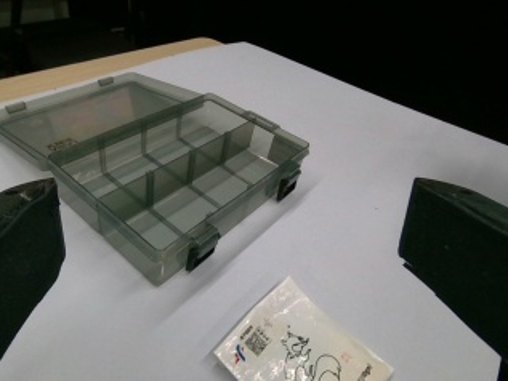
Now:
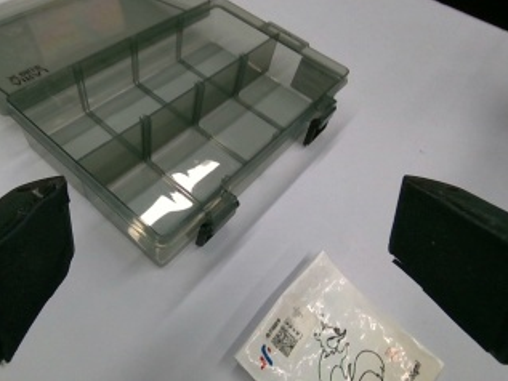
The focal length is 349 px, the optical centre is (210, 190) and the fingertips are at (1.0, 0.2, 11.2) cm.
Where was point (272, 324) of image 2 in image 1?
[245, 329]
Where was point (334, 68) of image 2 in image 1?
[297, 142]
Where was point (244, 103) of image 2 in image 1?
[229, 170]
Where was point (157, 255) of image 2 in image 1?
[154, 272]
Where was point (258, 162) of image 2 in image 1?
[235, 206]
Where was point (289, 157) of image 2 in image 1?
[264, 210]
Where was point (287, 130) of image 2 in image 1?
[257, 184]
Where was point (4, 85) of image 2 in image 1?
[43, 151]
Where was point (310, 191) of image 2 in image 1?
[280, 235]
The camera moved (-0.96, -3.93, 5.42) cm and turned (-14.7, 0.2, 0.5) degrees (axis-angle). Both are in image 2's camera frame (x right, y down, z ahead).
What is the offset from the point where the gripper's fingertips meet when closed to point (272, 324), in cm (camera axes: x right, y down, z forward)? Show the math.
Same point in image 1: (245, 329)
Lens distortion: small
With the camera's turn undone = (245, 329) rotated by (14.7, -0.2, -0.5) degrees = (242, 233)
Parallax in y = 233 - 324 = -91 px
Pixels from centre = 233 - 190 = 43 px
Depth = (focal length * move down - pixels from centre * move ahead) / parallax = (349 * (-3.93) - 43 * 5.42) / (-91) = (-1371.57 - 233.06) / (-91) = -1604.63 / (-91) = 17.6 cm
Right of the camera = (x - centre x) * depth / focal length = (272 - 210) * 17.6 / 349 = 3.1 cm
Down from the camera = (y - centre y) * depth / focal length = (324 - 190) * 17.6 / 349 = 6.8 cm
From the fingertips = (right, down, depth) - fingertips = (3.1, 6.8, 17.6) - (1.0, 0.2, 11.2) = (2.1, 6.6, 6.4) cm
Would closing now pinch that exact spot? no
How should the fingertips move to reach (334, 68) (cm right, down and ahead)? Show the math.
Same point in image 1: (297, 142)
Lens distortion: small
With the camera's turn undone = (297, 142) rotated by (14.7, -0.2, -0.5) degrees = (301, 44)
Parallax in x = 301 - 334 = -33 px
Pixels from centre = 301 - 210 = 91 px
Depth = (focal length * move right - pixels from centre * move ahead) / parallax = (349 * (-0.96) - 91 * 5.42) / (-33) = (-335.04 - 493.22) / (-33) = -828.26 / (-33) = 25.1 cm
Right of the camera ~ 9.0 cm
Down from the camera ~ -8.9 cm
From the fingertips = (right, down, depth) - fingertips = (9.0, -8.9, 25.1) - (1.0, 0.2, 11.2) = (8.0, -9.1, 13.9) cm
Would closing now pinch that exact spot? no
